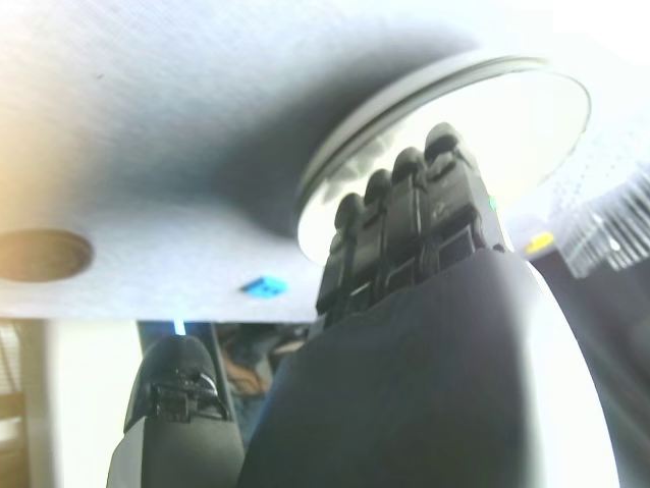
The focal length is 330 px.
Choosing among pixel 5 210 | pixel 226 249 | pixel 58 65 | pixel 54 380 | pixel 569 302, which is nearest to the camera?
pixel 58 65

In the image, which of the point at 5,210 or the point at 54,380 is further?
the point at 54,380

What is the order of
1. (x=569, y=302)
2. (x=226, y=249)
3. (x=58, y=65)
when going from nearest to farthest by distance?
(x=58, y=65)
(x=226, y=249)
(x=569, y=302)

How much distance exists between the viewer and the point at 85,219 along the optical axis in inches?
6.91

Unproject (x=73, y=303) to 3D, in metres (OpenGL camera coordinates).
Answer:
(-0.173, -0.041, -0.240)

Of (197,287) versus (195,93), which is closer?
(195,93)

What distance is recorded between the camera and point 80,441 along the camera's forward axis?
44.1 cm

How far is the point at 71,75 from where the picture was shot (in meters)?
0.12

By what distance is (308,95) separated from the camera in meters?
0.16

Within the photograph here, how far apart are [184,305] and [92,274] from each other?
10.3 cm

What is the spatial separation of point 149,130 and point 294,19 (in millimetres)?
73

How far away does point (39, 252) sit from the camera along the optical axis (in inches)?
6.97

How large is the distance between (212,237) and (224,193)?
0.05 m

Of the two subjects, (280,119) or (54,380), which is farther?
(54,380)

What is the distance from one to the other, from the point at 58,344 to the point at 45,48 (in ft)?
1.70

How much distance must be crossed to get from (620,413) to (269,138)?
3.538 feet

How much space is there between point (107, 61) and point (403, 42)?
11.5 centimetres

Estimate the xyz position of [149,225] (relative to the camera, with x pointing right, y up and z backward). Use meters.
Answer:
(-0.099, 0.010, -0.198)

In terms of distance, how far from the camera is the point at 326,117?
0.17m

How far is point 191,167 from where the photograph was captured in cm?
17.1

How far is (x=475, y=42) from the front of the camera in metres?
0.16

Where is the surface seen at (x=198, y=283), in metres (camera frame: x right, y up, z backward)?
(-0.105, -0.034, -0.287)

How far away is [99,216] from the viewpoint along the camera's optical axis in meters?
0.18
